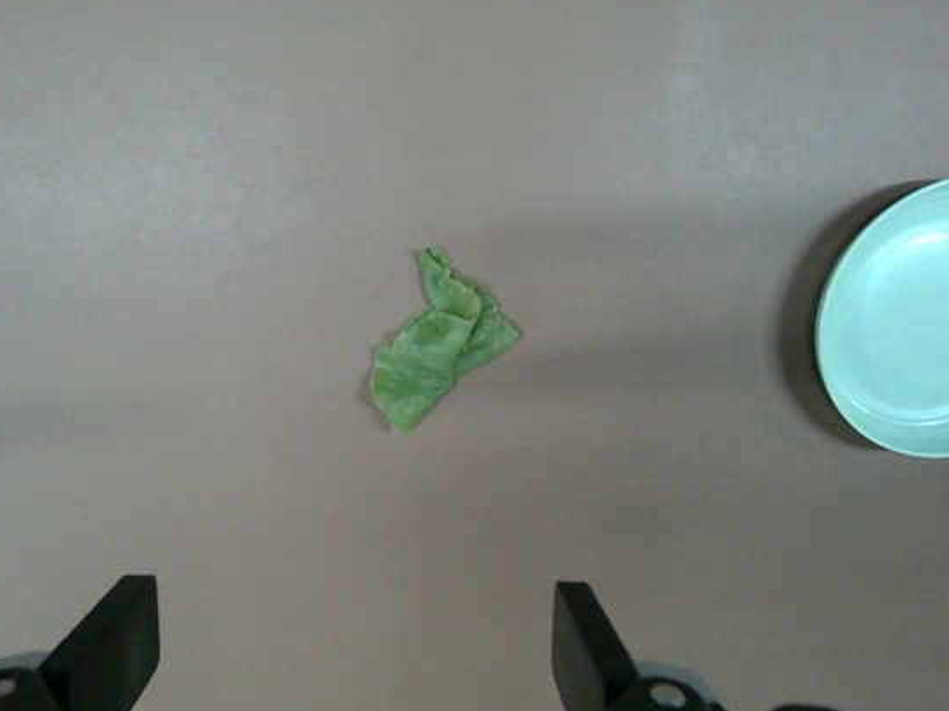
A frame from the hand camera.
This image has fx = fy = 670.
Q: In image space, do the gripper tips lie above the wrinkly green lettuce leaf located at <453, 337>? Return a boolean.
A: False.
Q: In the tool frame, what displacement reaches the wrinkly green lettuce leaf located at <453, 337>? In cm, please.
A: Right 5 cm / up 5 cm / forward 30 cm.
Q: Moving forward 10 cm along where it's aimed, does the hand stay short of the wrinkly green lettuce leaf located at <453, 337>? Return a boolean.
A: True
